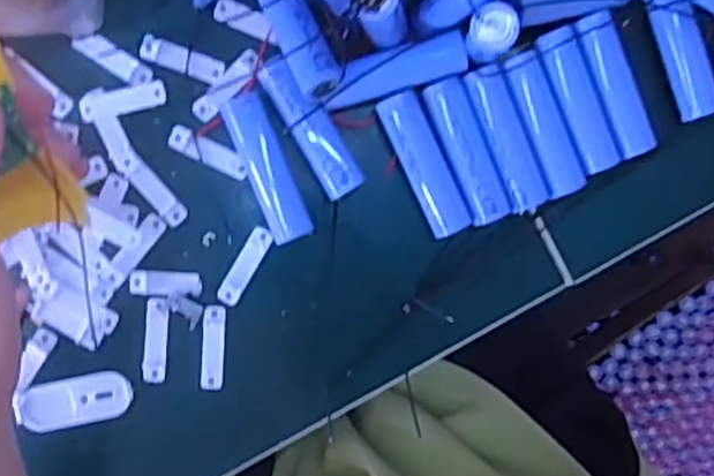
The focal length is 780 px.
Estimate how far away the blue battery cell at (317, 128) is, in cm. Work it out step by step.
Edges: (271, 59), (350, 194)
Real span ≈ 6.8 cm
Span in pixels = √((350 − 271)² + (194 − 59)²) = 156 px
Depth = focal length × real span / span in pixels = 780 × 6.8 / 156 = 34.0 cm
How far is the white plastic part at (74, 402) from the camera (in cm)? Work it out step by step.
Edges: (16, 413), (133, 390)
Real span ≈ 5.3 cm
Span in pixels = √((133 − 16)² + (413 − 390)²) = 119 px
Depth = focal length × real span / span in pixels = 780 × 5.3 / 119 = 34.7 cm
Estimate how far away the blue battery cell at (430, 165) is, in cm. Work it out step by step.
Edges: (392, 96), (455, 234)
Real span ≈ 6.8 cm
Span in pixels = √((455 − 392)² + (234 − 96)²) = 152 px
Depth = focal length × real span / span in pixels = 780 × 6.8 / 152 = 34.9 cm
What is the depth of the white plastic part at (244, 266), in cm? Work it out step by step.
Edges: (266, 229), (222, 305)
Real span ≈ 3.9 cm
Span in pixels = √((266 − 222)² + (305 − 229)²) = 88 px
Depth = focal length × real span / span in pixels = 780 × 3.9 / 88 = 34.6 cm
